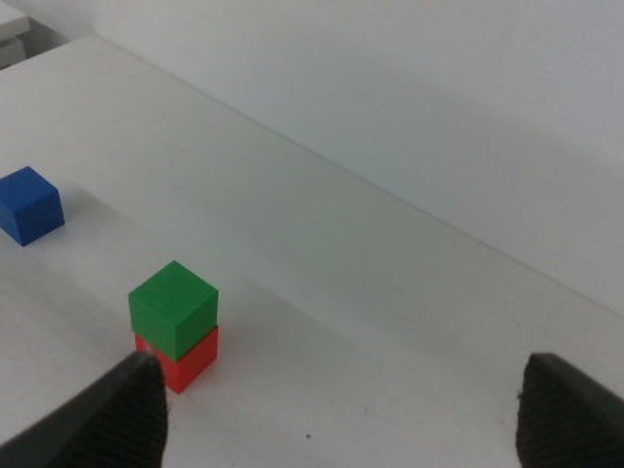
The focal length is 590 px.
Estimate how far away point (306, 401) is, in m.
0.532
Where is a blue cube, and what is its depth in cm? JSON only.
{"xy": [25, 206], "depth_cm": 56.8}
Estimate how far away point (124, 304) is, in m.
0.572
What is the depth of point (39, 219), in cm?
59.5
